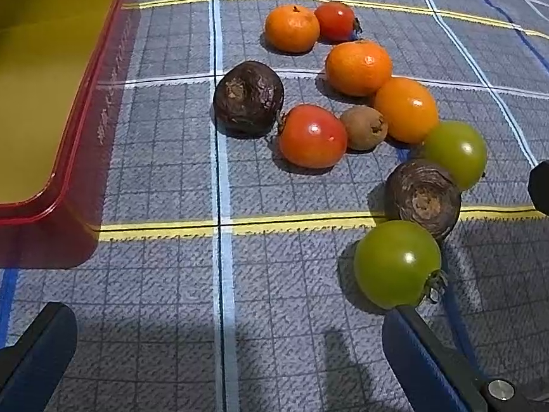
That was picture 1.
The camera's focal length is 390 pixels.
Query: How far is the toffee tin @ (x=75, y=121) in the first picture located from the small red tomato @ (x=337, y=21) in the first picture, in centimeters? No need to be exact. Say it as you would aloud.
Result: nineteen centimetres
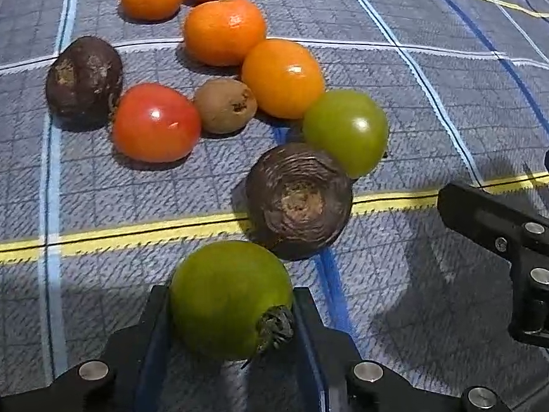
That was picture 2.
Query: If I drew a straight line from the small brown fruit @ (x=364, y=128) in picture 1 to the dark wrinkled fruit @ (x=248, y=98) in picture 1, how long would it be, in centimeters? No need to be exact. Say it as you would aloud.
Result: six centimetres
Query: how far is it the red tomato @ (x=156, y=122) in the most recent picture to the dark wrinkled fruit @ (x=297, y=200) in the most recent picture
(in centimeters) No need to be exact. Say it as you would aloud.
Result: six centimetres
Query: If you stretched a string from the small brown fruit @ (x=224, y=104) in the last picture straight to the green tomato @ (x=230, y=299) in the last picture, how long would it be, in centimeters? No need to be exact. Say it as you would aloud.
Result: eight centimetres
